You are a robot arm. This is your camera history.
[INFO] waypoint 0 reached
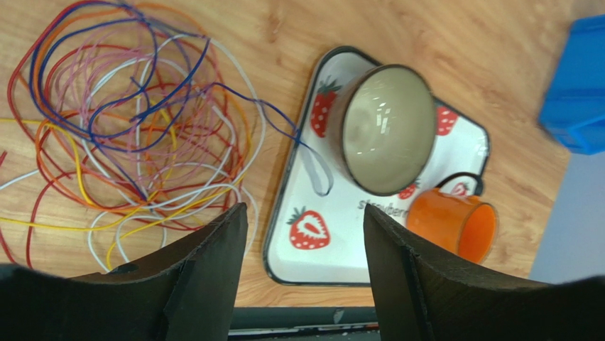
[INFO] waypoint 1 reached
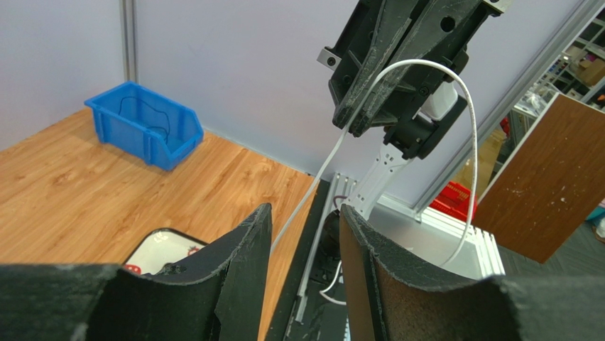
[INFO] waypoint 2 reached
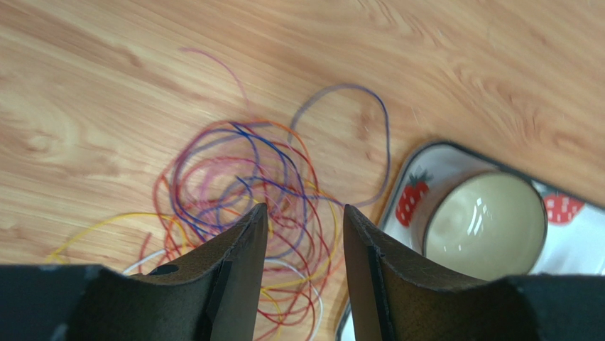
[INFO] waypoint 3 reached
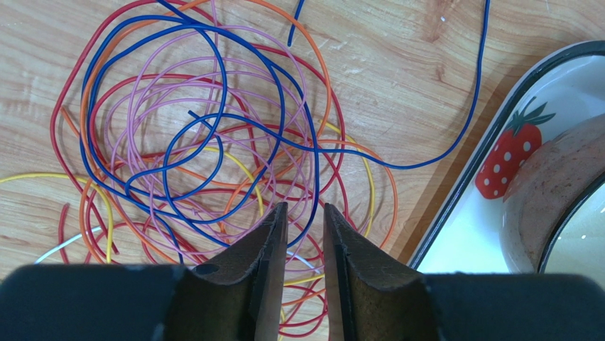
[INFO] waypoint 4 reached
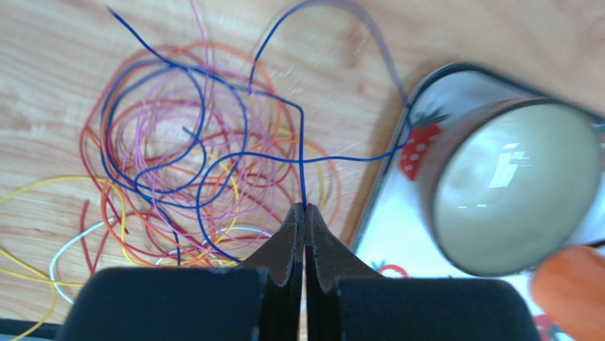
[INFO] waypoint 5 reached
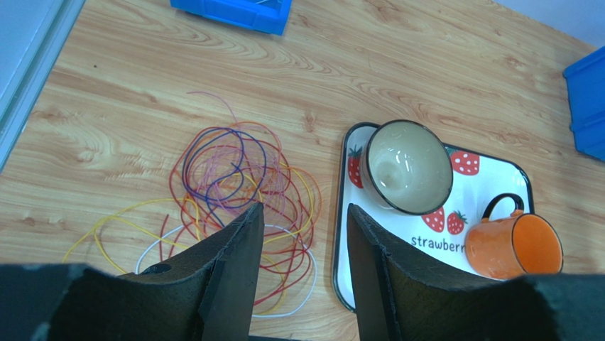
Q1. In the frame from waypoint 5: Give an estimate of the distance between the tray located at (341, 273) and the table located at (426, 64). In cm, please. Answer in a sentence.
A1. As the crow flies, the tray located at (341, 273) to the table located at (426, 64) is 40.7 centimetres.

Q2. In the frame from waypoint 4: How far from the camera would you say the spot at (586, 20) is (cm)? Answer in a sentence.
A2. The camera sees the spot at (586, 20) at a depth of 24.5 centimetres.

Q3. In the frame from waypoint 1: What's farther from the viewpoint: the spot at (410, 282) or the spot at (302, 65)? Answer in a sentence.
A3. Seen from the camera, of the spot at (410, 282) and the spot at (302, 65) the further one is the spot at (302, 65).

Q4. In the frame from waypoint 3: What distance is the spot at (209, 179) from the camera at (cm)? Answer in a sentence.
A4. The spot at (209, 179) sits 16.3 centimetres from the camera.

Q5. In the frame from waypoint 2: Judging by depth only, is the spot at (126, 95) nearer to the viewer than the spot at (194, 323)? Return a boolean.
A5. false

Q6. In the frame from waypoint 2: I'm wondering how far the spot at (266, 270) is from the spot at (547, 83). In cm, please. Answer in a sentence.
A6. Measured point to point, the spot at (547, 83) and the spot at (266, 270) are 36.9 centimetres apart.

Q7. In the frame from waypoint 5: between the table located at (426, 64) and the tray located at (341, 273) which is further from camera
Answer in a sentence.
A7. Measured from the camera, the farther of the table located at (426, 64) and the tray located at (341, 273) is the table.

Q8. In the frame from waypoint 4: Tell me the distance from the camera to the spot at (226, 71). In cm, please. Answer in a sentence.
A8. The spot at (226, 71) appears at a camera distance of 21.3 centimetres.

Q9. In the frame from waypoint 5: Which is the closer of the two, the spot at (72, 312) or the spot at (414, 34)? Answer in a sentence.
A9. When the spot at (72, 312) and the spot at (414, 34) are compared by distance to the camera, the closer is the spot at (72, 312).

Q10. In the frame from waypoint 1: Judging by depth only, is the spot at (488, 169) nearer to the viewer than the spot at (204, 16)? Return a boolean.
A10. false

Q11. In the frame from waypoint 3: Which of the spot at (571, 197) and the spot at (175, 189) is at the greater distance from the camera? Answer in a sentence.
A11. Between the spot at (571, 197) and the spot at (175, 189), the object deeper in the scene is the spot at (175, 189).

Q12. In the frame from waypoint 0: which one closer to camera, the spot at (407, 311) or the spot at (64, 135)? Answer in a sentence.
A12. In the depth comparison of the spot at (407, 311) and the spot at (64, 135), the closer one is the spot at (407, 311).

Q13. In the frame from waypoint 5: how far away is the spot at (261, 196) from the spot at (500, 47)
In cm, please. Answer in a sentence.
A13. The spot at (500, 47) and the spot at (261, 196) sit about 60.4 centimetres from each other.

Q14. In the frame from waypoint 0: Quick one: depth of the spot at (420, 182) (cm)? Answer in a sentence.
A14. The estimated depth of the spot at (420, 182) from the camera is 44.1 centimetres.

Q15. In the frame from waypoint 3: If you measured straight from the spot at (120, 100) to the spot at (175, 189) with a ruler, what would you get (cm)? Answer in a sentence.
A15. Measured point to point, the spot at (120, 100) and the spot at (175, 189) are 5.4 centimetres apart.

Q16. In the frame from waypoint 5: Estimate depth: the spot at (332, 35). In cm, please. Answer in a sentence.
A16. Seen from the camera, the spot at (332, 35) lies at a depth of 50.8 centimetres.

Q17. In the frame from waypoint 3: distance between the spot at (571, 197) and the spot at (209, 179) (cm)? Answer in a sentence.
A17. The vector from the spot at (571, 197) to the spot at (209, 179) has a length of 16.7 centimetres.

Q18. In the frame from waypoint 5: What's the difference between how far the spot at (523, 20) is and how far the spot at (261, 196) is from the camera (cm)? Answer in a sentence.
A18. The distance from the camera to the spot at (523, 20) exceeds that to the spot at (261, 196) by 29.7 centimetres.

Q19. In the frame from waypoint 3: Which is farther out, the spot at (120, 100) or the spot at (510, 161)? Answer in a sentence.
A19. When the spot at (120, 100) and the spot at (510, 161) are compared by camera distance, the farther is the spot at (510, 161).

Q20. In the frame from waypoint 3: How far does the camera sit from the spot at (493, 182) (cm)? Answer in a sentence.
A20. Along the camera's viewing axis, the spot at (493, 182) is 19.4 centimetres out.

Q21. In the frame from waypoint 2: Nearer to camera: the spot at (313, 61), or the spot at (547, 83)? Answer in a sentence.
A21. Measured from the camera, the closer of the spot at (313, 61) and the spot at (547, 83) is the spot at (313, 61).

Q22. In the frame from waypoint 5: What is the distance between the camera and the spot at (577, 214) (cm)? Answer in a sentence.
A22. The camera is separated from the spot at (577, 214) by 57.0 centimetres.

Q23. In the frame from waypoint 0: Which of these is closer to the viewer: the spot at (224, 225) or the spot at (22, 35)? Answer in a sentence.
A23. Depth-wise, of the spot at (224, 225) and the spot at (22, 35), the nearer is the spot at (224, 225).

